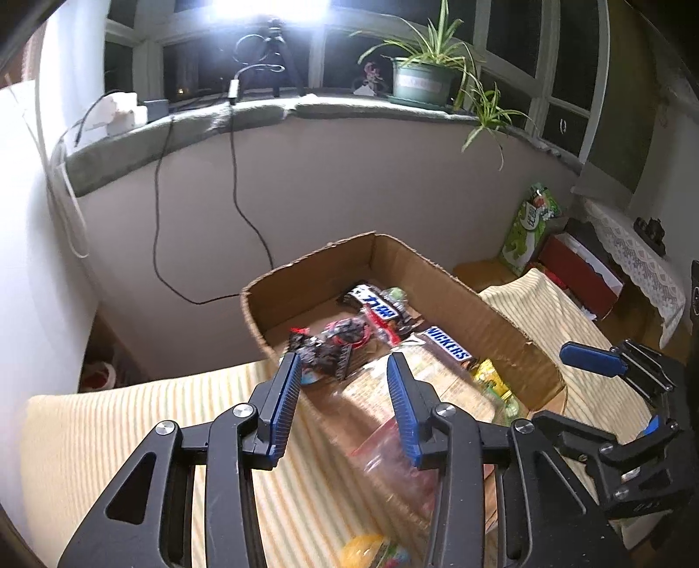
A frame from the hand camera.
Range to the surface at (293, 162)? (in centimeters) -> roughly 40.9 cm
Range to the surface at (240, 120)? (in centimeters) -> roughly 32.7 cm
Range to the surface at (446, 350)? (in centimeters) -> roughly 22.6 cm
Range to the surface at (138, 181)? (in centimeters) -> roughly 31.2 cm
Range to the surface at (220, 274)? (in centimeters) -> roughly 48.4 cm
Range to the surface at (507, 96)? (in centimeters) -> roughly 111.8 cm
